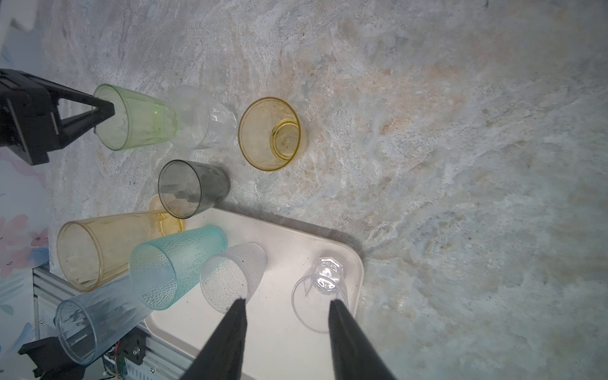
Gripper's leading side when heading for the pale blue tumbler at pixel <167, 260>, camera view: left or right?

Left.

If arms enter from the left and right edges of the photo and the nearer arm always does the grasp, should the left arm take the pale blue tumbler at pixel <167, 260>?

Yes.

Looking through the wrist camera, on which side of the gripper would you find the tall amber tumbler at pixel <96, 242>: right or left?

Left.

